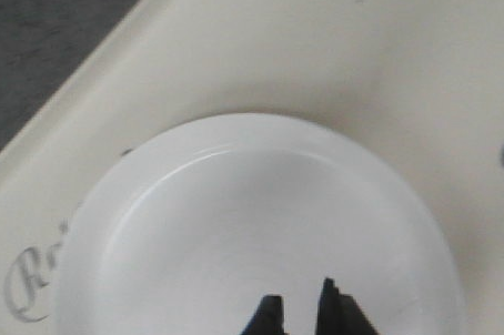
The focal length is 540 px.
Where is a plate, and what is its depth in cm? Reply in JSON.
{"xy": [230, 223], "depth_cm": 26.1}
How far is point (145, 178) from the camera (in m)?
0.256
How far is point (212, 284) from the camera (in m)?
0.259
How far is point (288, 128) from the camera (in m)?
0.246
